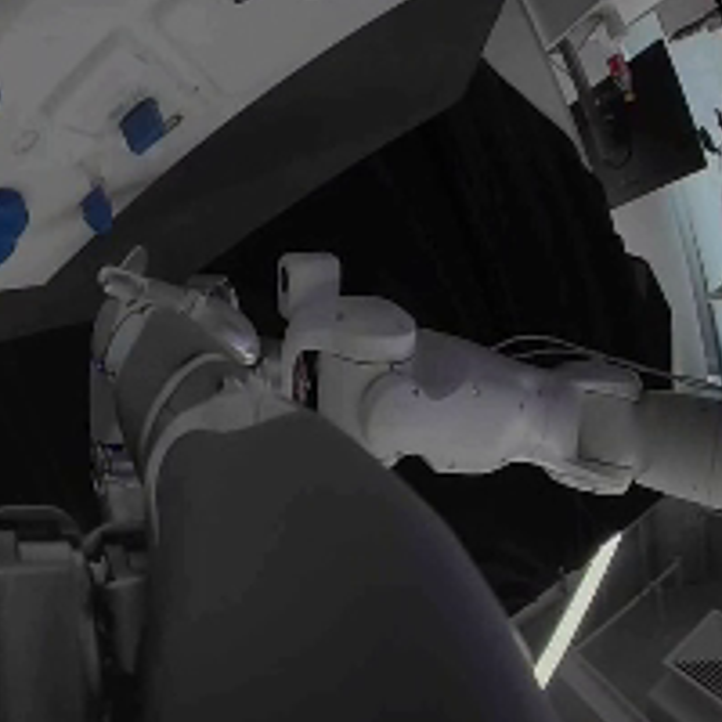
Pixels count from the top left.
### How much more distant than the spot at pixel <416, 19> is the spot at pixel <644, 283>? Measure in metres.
1.10 m more distance.

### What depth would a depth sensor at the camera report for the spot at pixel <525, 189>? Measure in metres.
1.41 m, roughly.

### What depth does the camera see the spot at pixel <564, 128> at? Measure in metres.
Roughly 1.53 m.

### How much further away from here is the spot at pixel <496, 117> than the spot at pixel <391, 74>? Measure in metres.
Estimated 0.93 m.

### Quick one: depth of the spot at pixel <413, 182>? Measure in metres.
1.30 m, roughly.

